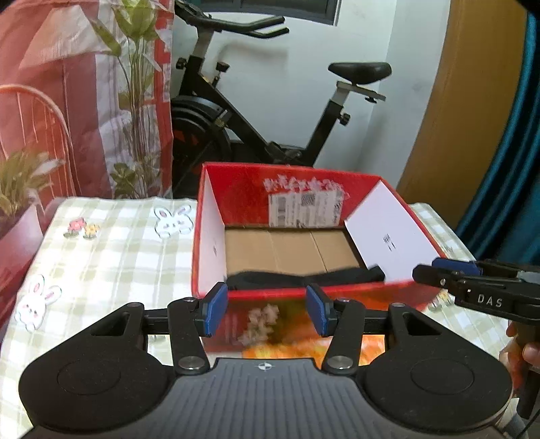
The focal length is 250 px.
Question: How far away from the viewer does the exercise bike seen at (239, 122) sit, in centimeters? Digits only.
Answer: 97.3

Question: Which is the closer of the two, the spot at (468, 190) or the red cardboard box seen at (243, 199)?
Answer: red cardboard box seen at (243, 199)

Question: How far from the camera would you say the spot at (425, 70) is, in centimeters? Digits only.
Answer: 62.5

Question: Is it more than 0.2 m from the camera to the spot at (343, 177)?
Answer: yes

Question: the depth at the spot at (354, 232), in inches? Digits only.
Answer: 17.0

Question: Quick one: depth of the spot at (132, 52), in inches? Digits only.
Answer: 19.9

